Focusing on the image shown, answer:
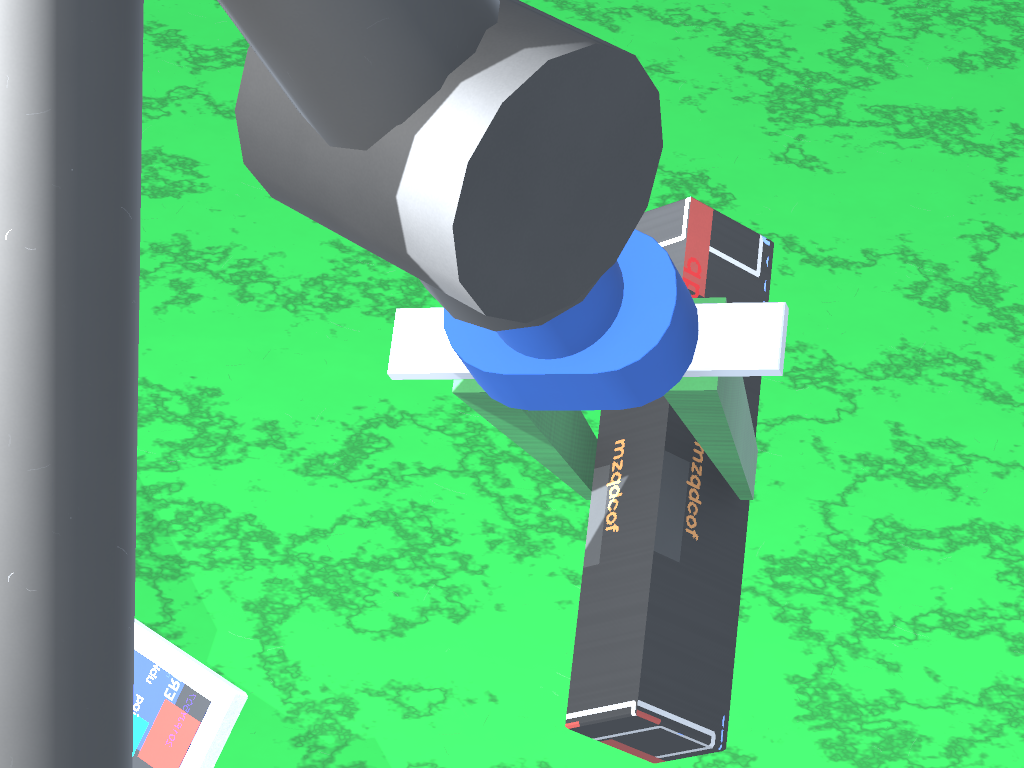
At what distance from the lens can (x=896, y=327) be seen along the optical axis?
3575mm

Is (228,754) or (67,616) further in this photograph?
(228,754)

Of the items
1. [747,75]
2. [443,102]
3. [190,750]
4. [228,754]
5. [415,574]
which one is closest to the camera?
[443,102]

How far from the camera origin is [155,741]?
1414 mm

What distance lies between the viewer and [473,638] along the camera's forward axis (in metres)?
3.022

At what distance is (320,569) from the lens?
10.162 feet

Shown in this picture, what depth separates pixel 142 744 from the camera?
55.80 inches

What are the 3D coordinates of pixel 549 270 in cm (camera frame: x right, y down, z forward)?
(1.1, -3.2, 100.6)

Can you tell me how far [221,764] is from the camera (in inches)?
111.60

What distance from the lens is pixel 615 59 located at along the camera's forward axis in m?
0.989

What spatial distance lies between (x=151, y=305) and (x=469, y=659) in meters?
0.667

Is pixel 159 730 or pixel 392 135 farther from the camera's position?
pixel 159 730

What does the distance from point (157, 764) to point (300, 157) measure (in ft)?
1.523

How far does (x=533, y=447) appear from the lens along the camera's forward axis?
120.6cm

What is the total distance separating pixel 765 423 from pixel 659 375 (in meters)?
2.272

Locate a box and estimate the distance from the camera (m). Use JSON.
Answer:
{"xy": [666, 538], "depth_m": 1.217}

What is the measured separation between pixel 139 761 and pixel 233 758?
1436mm

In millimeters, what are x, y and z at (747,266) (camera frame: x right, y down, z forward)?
(84, -42, 1276)
